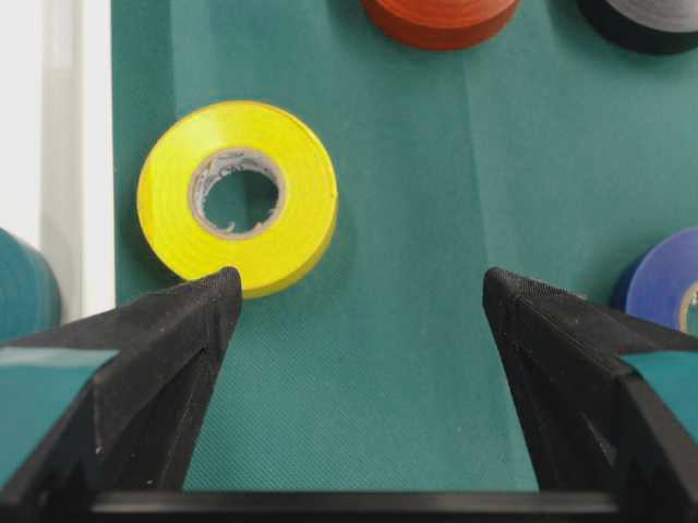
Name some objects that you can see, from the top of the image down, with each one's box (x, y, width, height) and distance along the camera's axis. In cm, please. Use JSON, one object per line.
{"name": "black tape roll", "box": [577, 0, 121, 54], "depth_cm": 28.1}
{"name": "white tray", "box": [0, 0, 115, 321], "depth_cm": 27.2}
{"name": "yellow tape roll", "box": [137, 101, 201, 196], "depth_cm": 26.0}
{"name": "blue tape roll", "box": [612, 228, 86, 102], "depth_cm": 24.8}
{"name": "blue tape roll", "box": [0, 229, 61, 113], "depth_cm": 24.1}

